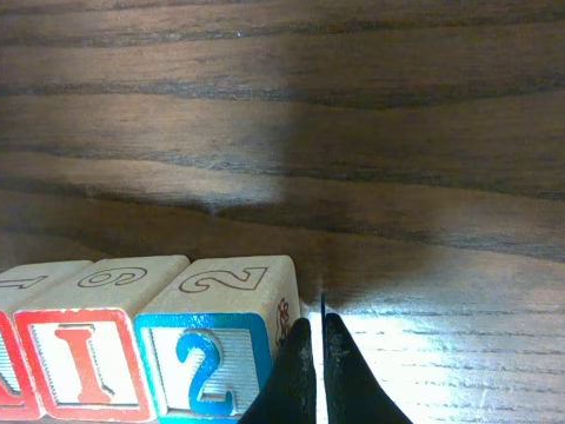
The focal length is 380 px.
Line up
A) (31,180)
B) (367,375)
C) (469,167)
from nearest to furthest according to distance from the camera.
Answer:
(367,375)
(469,167)
(31,180)

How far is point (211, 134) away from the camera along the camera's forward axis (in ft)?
0.326

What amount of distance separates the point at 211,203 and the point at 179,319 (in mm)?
34

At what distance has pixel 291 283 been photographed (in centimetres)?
9.9

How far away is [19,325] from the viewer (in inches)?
3.54

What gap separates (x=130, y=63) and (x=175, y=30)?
1.5 cm

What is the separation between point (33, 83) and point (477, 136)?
4.56 inches

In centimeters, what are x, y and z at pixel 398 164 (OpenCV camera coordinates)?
(2.8, -1.2, 9.1)

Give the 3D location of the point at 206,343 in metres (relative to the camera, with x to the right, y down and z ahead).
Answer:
(-0.016, 0.027, 0.080)

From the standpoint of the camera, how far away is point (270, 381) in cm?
6.4

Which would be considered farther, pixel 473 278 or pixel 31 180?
pixel 31 180

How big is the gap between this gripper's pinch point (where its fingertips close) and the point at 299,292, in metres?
0.016

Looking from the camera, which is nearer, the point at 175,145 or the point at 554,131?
the point at 554,131

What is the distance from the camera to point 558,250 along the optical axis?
0.088 meters

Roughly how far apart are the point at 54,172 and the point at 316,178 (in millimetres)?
75

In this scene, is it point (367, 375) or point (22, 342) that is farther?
point (22, 342)

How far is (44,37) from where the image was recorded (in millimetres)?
102

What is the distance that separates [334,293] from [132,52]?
82 mm

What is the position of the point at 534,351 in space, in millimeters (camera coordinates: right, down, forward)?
(66, 37, 96)

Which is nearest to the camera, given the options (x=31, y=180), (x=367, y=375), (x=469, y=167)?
(x=367, y=375)

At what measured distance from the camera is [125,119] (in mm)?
104

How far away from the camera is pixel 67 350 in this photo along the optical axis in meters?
0.088

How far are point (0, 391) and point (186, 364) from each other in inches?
2.00

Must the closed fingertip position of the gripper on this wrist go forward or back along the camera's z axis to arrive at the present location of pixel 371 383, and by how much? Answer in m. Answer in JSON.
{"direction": "back", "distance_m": 0.032}

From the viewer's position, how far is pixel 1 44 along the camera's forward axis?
10.6cm

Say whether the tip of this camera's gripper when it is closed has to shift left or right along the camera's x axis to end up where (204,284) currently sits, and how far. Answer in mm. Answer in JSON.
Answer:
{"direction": "left", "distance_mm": 24}

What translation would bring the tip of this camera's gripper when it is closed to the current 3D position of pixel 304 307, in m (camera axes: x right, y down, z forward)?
(0.001, -0.008, 0.012)
